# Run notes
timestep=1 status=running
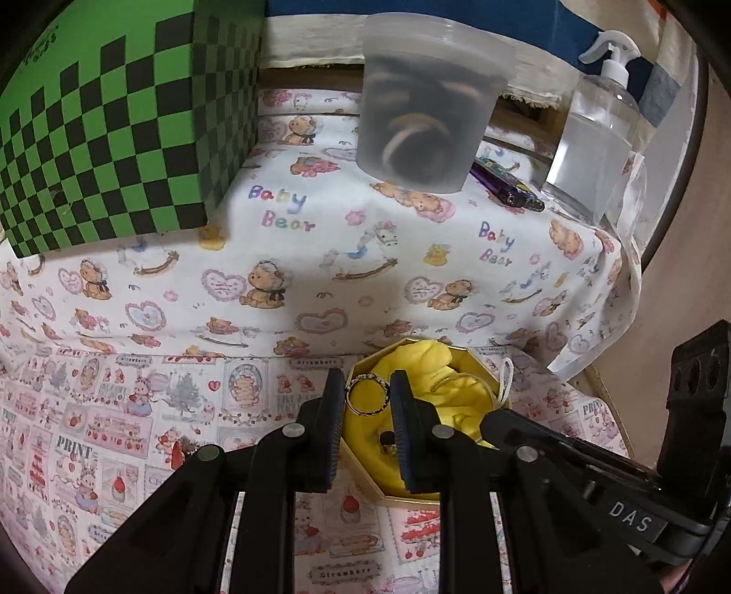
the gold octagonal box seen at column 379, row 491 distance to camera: 128 mm
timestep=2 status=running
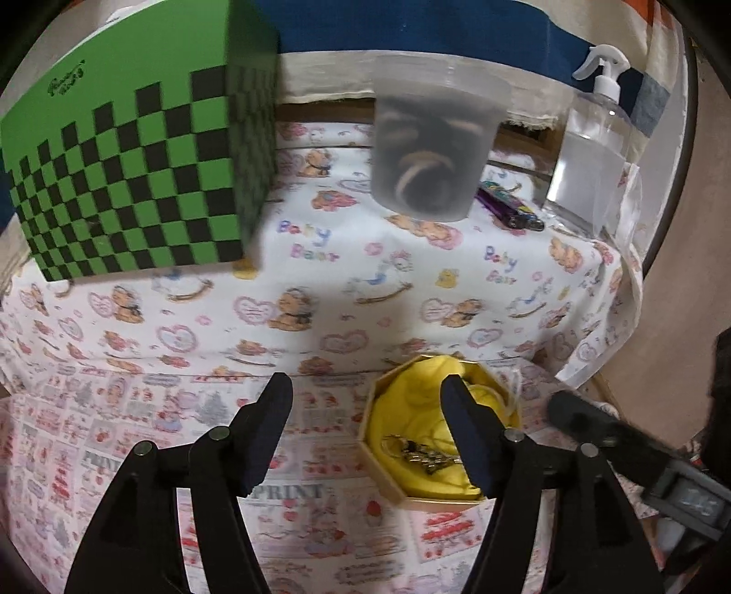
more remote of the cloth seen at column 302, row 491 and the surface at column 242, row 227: The cloth seen at column 302, row 491
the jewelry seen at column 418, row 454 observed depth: 177 mm
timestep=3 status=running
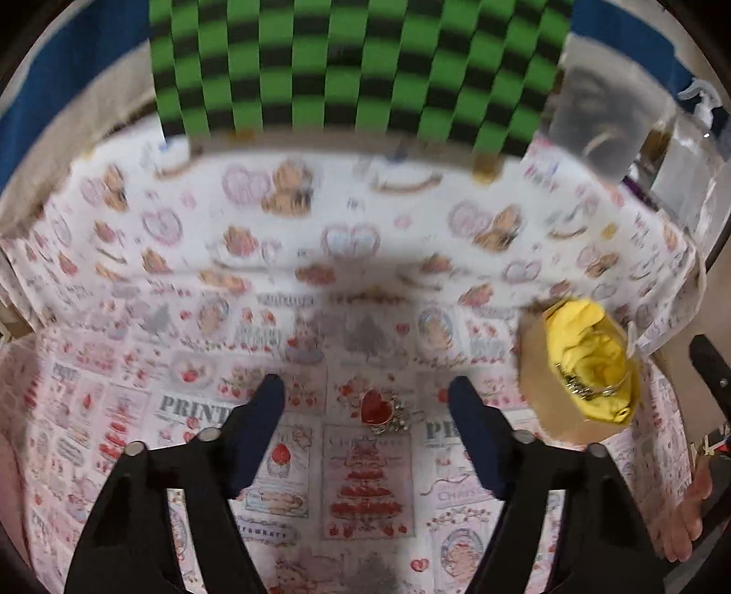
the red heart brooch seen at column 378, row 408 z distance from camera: 169 mm
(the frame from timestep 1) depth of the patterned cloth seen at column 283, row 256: 151 mm
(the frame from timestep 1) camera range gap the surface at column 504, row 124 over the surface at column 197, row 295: 59 mm
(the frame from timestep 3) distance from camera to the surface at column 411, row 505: 131 mm
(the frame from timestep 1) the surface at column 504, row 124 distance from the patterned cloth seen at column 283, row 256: 253 mm
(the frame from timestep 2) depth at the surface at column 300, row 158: 216 mm
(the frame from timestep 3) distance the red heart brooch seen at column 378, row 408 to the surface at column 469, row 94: 176 mm
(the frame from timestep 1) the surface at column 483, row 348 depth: 264 mm
